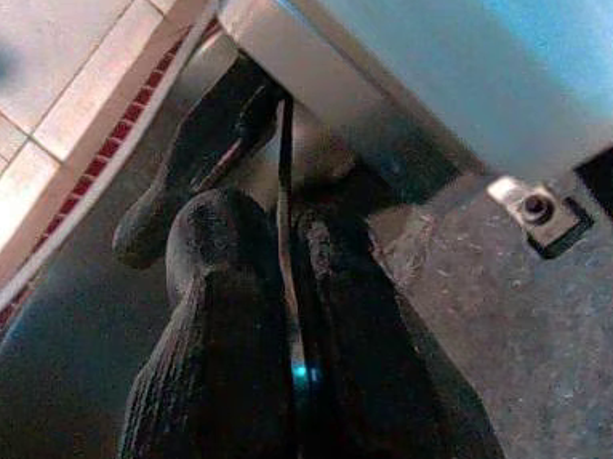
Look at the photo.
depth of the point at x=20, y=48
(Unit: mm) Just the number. 522
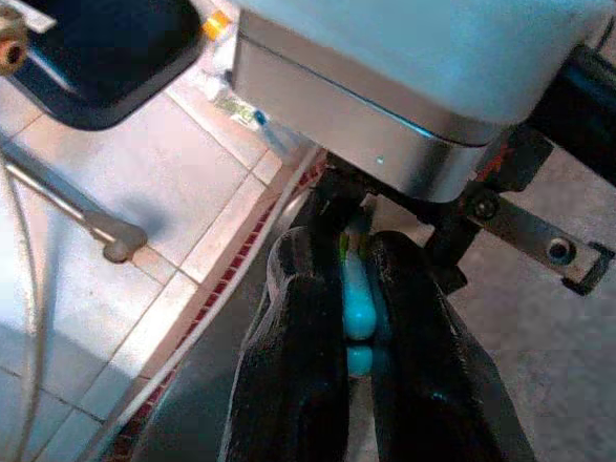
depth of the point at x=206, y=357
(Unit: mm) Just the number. 460
